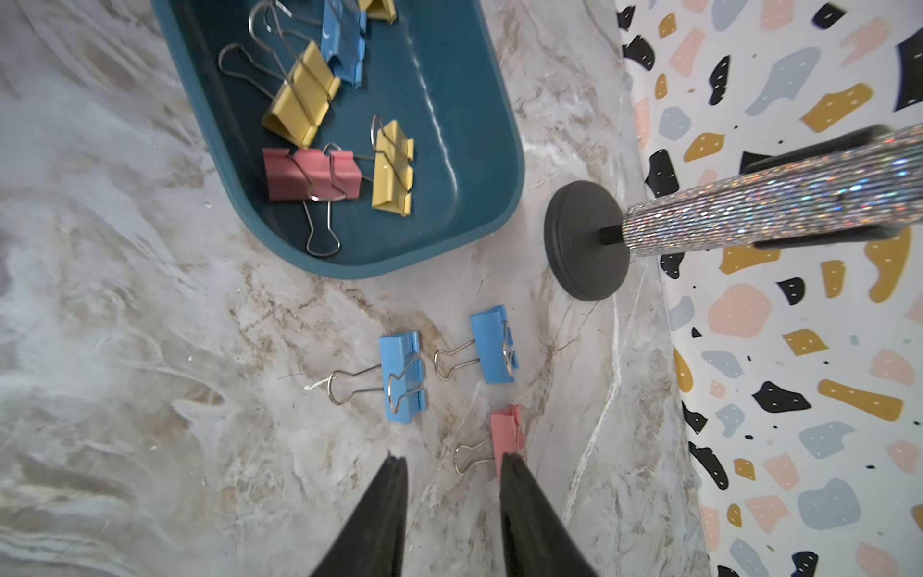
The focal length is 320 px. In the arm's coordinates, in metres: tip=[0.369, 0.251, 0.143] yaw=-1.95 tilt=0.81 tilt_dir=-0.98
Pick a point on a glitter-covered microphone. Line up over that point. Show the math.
Glitter-covered microphone: pixel (774, 200)
Spot straight below the gripper: (352, 404)
Gap right in the picture ~ 0.165 m
Gap up in the picture ~ 0.105 m
Picture right, in the arm's axes = (cos(yaw), sin(yaw)) = (cos(-1.95), sin(-1.95)) = (-0.370, -0.929)
Picture up, in the arm's axes = (-sin(yaw), cos(yaw)) = (0.929, -0.370)
Move = gap right * picture right + gap up * picture up = 0.165 * (-0.370, -0.929) + 0.105 * (0.929, -0.370) = (0.036, -0.192) m
New position = tip + move = (0.369, 0.251) + (0.036, -0.192) = (0.405, 0.059) m
Distance to move = sqrt(0.036**2 + (-0.192)**2) = 0.195 m
Lined up already (within 0.02 m)? 0.195 >= 0.02, so no
